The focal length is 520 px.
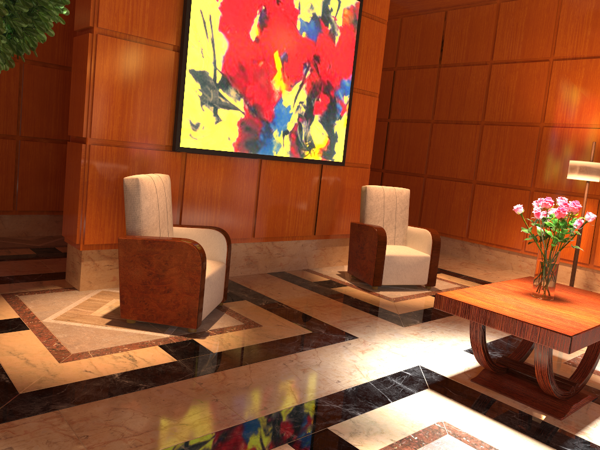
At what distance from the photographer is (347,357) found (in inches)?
126

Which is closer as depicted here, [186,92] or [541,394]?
[541,394]

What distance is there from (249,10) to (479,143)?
13.0ft

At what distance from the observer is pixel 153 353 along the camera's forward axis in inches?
117

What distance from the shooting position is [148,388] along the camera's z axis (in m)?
2.55

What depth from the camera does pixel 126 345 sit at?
9.98ft

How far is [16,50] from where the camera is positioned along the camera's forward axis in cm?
129

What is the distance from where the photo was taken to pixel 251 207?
4.89 m

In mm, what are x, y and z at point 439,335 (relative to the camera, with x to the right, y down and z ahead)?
(1028, 965, 3818)

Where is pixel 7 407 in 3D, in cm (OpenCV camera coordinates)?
(-127, 88, 225)

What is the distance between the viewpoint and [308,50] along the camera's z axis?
16.4 ft

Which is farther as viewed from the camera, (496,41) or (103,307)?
(496,41)

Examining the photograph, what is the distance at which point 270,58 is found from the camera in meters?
4.71

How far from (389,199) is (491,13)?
3.36m

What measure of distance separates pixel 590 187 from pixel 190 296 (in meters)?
4.93

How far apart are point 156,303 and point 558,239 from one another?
95.0 inches

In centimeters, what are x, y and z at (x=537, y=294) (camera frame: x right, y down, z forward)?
(136, 52, 299)

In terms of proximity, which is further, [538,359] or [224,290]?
[224,290]

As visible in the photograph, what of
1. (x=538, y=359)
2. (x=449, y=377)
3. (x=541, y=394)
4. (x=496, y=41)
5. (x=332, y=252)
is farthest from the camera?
(x=496, y=41)

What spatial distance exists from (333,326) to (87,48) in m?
2.70

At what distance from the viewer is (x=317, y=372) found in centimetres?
294

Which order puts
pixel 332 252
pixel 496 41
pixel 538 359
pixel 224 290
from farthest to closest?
pixel 496 41
pixel 332 252
pixel 224 290
pixel 538 359

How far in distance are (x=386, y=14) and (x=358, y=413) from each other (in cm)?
452
